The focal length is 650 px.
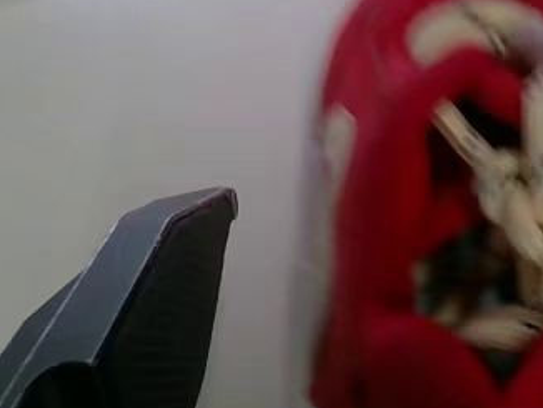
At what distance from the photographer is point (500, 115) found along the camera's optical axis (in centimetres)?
9.6

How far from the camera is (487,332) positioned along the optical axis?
0.085m

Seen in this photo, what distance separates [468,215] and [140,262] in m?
0.049

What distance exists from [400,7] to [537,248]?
0.190 ft

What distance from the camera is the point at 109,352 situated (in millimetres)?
64

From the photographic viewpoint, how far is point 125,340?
2.65 inches

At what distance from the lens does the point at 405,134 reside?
0.310ft

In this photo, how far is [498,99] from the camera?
9.6 cm

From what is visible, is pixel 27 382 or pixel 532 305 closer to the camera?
pixel 27 382

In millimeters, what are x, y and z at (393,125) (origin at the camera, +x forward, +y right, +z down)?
(95, 18, -12)

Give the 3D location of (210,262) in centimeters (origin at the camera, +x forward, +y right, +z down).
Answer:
(9.1, -0.8, 0.8)

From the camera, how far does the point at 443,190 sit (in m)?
0.096

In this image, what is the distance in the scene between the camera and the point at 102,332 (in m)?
0.066

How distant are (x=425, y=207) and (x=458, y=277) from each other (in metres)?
0.012

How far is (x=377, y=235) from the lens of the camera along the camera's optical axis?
0.301 ft

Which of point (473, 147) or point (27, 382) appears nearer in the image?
point (27, 382)

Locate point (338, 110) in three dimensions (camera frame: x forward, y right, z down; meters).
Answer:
(0.118, 0.013, -0.017)

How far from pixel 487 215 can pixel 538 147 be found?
0.041 feet
